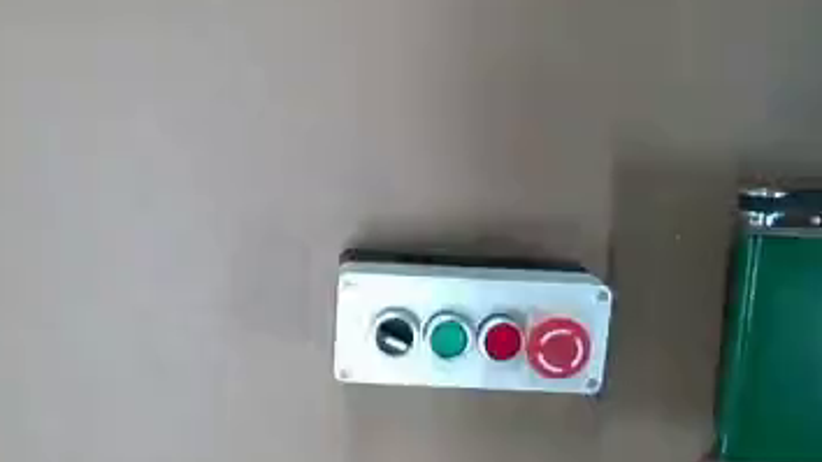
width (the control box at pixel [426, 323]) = 76 mm.
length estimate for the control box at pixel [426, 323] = 168 mm.
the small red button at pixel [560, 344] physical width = 38 mm.
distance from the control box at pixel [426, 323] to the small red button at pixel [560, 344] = 82 mm.
